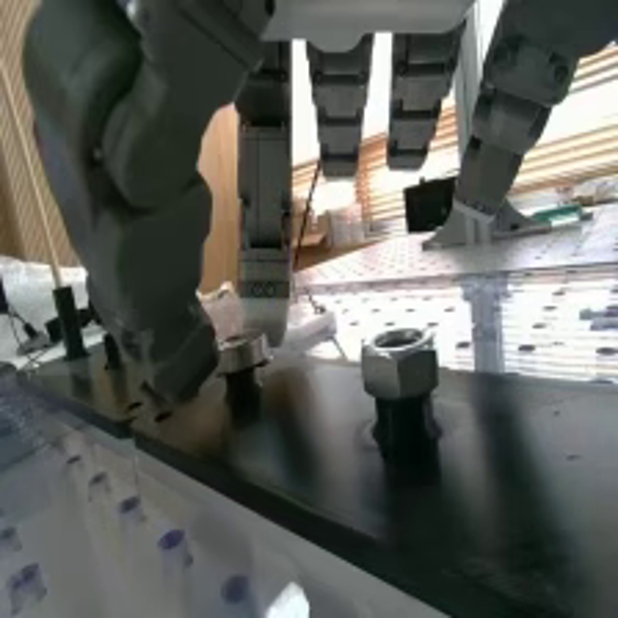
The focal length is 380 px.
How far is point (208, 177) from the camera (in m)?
3.009
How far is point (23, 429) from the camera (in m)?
0.182
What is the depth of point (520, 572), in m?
0.056
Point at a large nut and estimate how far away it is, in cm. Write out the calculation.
Location: (401, 362)
Edge pixels: (362, 364), (437, 364)
Apparent size = 437 - 362 = 75 px
True size ~ 1.8 cm
Depth = focal length * true size / apparent size = 380 * 1.8 / 75 = 9.1 cm
